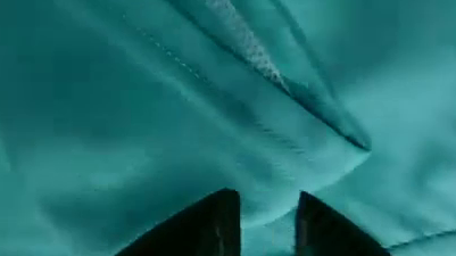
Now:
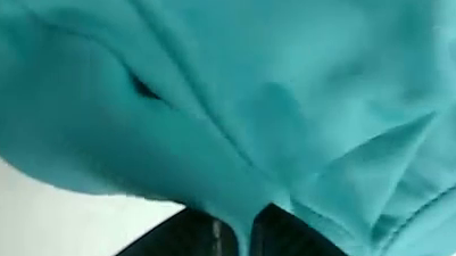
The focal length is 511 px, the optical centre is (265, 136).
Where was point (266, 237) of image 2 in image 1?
on the gripper
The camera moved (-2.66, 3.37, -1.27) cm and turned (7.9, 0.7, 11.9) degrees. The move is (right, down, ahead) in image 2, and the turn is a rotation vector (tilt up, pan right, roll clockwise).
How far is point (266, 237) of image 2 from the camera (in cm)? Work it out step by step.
In image 1: it moves with the camera, so can't triangulate
Depth by eye ≈ 11.9 cm
